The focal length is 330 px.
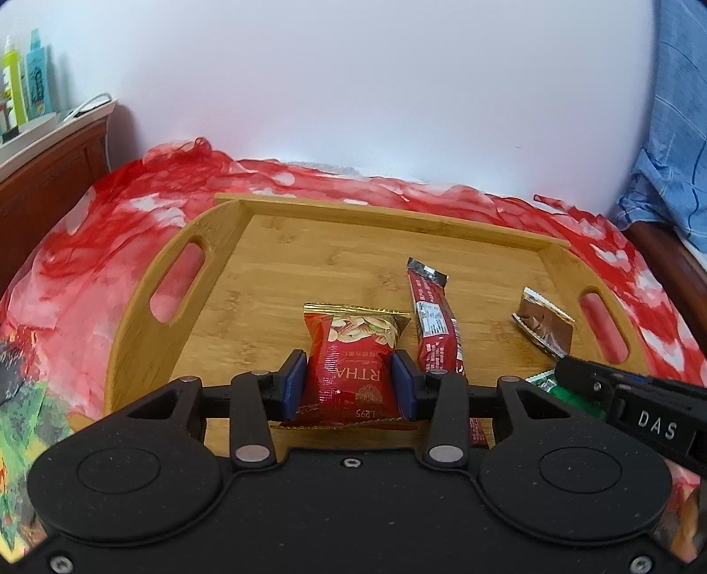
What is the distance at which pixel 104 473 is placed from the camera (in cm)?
4.2

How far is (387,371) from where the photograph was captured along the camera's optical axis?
0.14 m

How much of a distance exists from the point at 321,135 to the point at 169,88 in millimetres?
279

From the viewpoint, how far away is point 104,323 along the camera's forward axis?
194mm

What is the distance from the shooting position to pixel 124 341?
0.15m

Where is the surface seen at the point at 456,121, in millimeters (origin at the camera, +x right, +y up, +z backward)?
(163, 245, -453)

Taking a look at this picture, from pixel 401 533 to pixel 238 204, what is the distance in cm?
30.2

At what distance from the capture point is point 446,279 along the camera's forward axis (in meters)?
0.25

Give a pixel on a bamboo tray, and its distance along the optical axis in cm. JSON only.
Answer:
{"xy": [133, 318], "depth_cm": 16.4}

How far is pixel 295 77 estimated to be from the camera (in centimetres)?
42.2

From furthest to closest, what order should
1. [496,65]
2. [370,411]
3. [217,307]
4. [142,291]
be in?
[496,65]
[217,307]
[142,291]
[370,411]

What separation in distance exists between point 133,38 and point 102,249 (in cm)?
39.0

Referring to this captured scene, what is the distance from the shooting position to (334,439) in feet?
0.49

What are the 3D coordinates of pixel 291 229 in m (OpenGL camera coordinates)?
(-0.054, 0.045, -0.295)

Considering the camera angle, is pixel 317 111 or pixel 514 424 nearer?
pixel 514 424

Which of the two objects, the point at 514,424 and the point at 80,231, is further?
the point at 80,231

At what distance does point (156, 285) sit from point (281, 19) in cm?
41.6

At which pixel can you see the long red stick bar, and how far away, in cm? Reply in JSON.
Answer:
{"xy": [435, 327], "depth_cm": 19.6}

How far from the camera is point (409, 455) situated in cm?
6.0

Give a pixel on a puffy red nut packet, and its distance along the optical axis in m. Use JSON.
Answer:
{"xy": [349, 358], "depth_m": 0.141}
